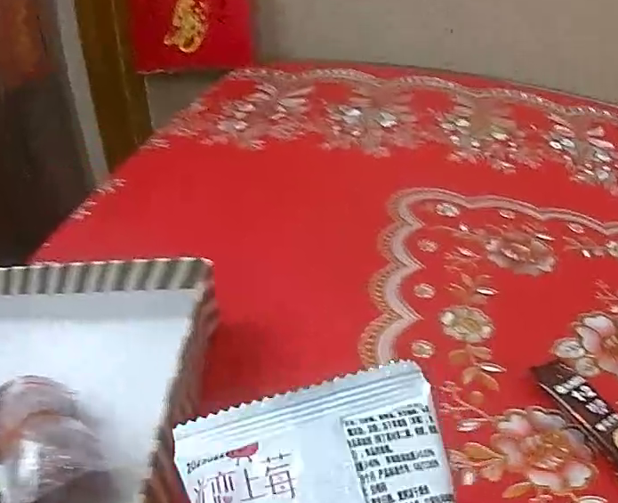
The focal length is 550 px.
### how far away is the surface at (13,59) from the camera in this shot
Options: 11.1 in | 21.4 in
21.4 in

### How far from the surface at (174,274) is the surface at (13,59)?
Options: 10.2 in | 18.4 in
18.4 in

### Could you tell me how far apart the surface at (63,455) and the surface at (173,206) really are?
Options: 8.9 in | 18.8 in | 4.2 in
8.9 in

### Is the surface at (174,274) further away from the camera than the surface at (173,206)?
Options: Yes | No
No

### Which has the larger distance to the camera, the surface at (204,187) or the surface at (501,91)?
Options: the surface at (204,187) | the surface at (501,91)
the surface at (501,91)

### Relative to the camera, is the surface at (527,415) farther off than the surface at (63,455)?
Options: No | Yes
Yes

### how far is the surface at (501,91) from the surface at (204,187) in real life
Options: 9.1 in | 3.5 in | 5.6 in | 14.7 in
14.7 in

